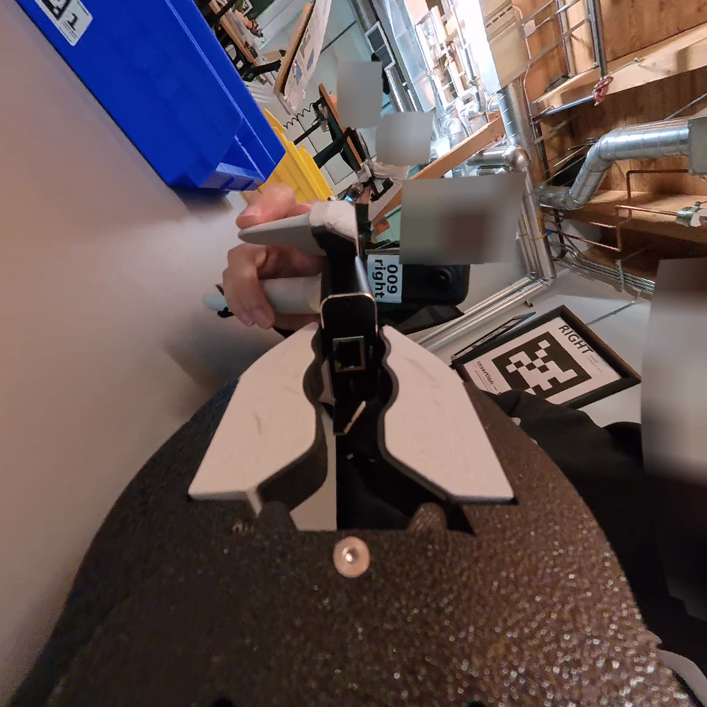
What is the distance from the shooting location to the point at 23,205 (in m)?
0.16

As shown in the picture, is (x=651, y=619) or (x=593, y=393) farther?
(x=593, y=393)

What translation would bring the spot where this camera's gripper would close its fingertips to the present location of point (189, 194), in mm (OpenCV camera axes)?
(-184, -168, 190)

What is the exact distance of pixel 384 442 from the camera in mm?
74

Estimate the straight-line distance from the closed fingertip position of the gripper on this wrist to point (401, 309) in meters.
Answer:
0.92

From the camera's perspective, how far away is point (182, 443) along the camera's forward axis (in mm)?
73

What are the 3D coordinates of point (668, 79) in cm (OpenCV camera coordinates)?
(238.4, -207.7, 224.8)

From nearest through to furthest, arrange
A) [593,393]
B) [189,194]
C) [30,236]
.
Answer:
[30,236], [189,194], [593,393]

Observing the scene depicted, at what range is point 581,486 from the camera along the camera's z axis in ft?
0.96

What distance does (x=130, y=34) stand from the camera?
0.790 ft

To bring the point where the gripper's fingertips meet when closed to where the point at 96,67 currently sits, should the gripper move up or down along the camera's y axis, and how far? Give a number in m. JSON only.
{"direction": "up", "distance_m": 0.234}

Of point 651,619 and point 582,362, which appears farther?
point 582,362

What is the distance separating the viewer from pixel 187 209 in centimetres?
31.3

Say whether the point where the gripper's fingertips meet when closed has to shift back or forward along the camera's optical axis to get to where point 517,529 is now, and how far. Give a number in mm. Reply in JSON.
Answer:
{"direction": "back", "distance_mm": 87}

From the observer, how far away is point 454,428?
3.04 inches

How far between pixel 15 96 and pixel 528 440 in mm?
342

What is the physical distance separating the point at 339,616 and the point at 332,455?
0.926ft

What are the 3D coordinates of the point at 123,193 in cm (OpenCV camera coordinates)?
(-18.3, -12.7, 23.6)

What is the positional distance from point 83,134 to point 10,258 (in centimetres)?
16.0

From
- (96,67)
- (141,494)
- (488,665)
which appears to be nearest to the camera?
(488,665)

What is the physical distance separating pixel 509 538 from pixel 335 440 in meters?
0.29

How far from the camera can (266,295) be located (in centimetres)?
20.6

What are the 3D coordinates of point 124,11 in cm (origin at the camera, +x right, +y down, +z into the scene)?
(-18.1, -27.0, 23.5)

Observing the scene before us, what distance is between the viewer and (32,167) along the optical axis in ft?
0.57

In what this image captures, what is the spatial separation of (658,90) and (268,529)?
12.962 ft

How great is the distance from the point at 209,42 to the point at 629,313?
3.87 meters

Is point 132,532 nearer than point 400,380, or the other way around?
point 132,532
